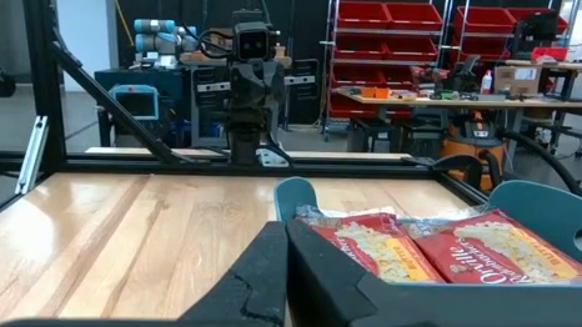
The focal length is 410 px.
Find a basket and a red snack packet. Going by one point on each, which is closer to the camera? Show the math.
Basket: pixel (412, 15), depth ≈ 428.7 cm
Red snack packet: pixel (485, 250), depth ≈ 33.9 cm
Depths: 33.9 < 428.7
Closer: red snack packet
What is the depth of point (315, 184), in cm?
73.0
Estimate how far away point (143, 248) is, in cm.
49.4
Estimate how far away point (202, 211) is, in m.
0.605
